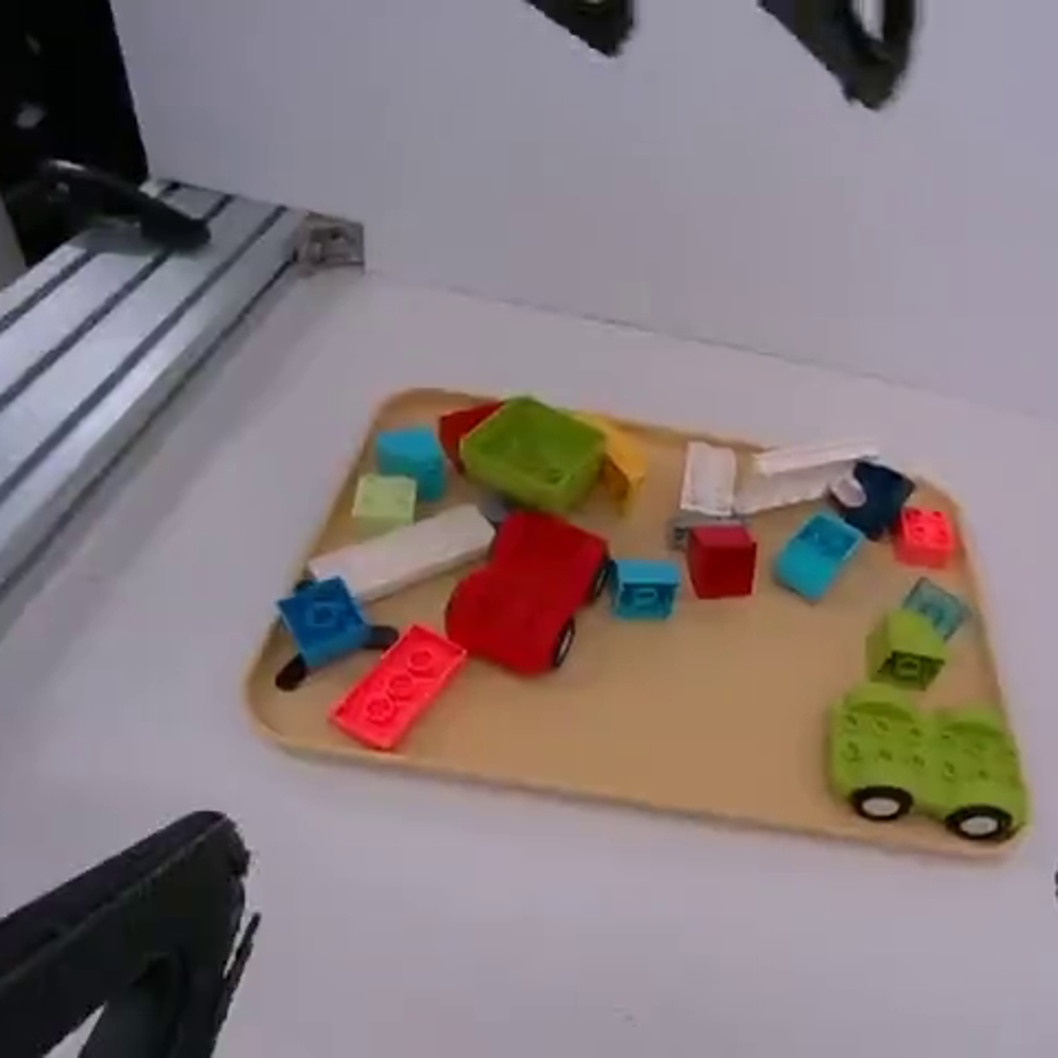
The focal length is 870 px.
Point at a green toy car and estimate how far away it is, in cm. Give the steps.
Pixel: (902, 759)
Endpoints: (830, 743), (1020, 781)
Size in the image = sqrt((1020 - 830)**2 + (781 - 743)**2) = 194 px
Actual size ~ 9.2 cm
Depth = focal length * actual size / size in the image = 870 * 9.2 / 194 = 41.3 cm
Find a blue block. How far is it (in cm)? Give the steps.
Pixel: (325, 618)
Endpoints: (307, 586), (341, 655)
Size in the image = sqrt((341 - 307)**2 + (655 - 586)**2) = 77 px
Actual size ~ 3.6 cm
Depth = focal length * actual size / size in the image = 870 * 3.6 / 77 = 40.7 cm
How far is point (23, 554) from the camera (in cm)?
41.0
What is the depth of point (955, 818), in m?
0.404
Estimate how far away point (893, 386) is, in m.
0.686
